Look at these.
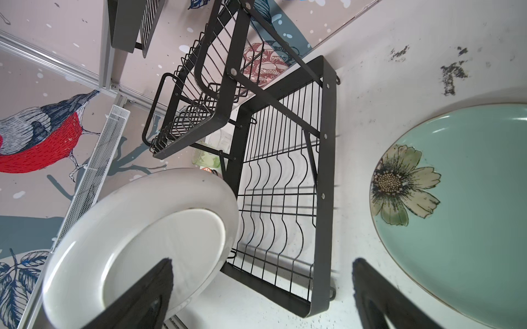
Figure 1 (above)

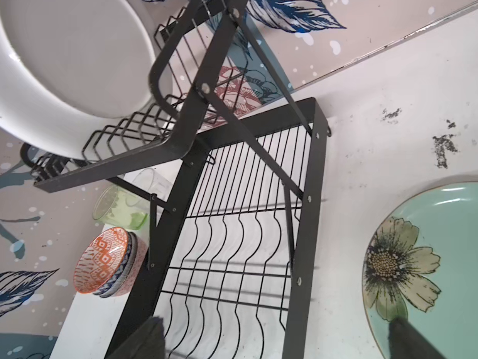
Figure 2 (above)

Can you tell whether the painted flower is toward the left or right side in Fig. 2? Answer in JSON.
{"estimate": "right"}

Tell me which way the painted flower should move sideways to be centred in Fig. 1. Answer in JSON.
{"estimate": "left"}

